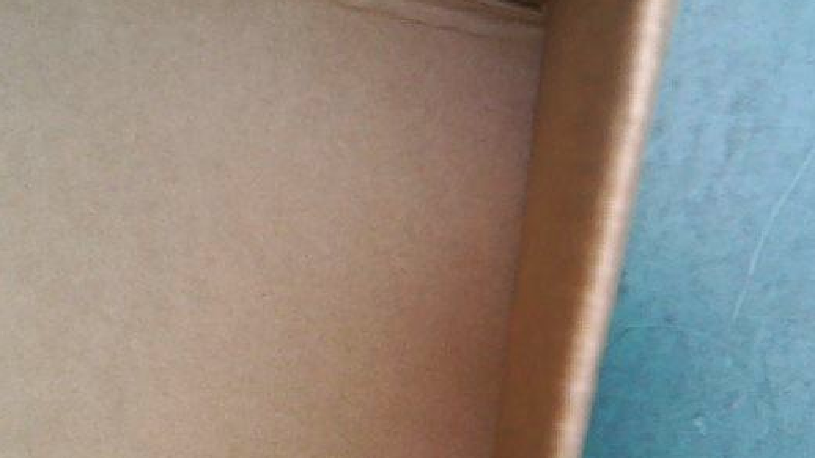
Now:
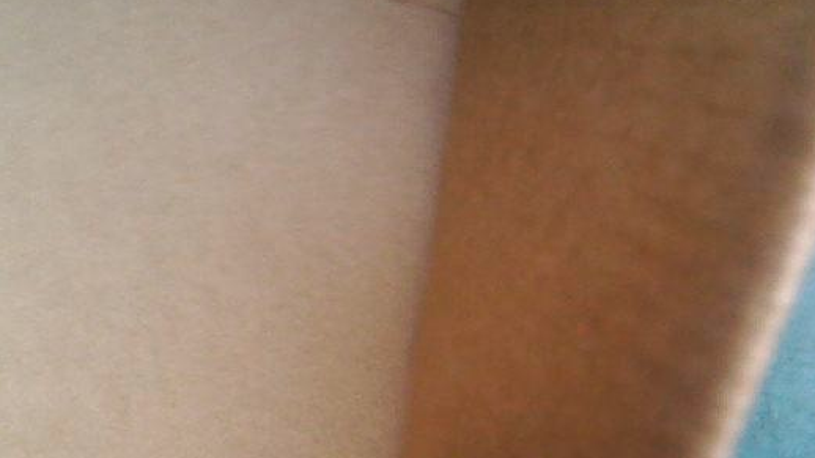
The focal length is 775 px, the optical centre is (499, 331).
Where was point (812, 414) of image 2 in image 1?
[807, 382]
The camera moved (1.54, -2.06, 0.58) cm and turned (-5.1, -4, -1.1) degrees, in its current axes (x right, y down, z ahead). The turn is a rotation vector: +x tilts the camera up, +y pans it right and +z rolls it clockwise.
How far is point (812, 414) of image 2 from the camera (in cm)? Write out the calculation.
Match in image 1: (807, 382)
Lens distortion: small
Corrected for the turn = (807, 382) rotated by (5.1, 4, 1.1) degrees = (870, 320)
Parallax in y = 320 - 414 = -94 px
Pixels from centre = 320 - 331 = -11 px
Depth = (focal length × move down - pixels from centre × move ahead) / parallax = (775 × (-2.06) - (-11) × 0.58) / (-94) = (-1596.5 - (-6.38)) / (-94) = -1590.12 / (-94) = 16.9 cm
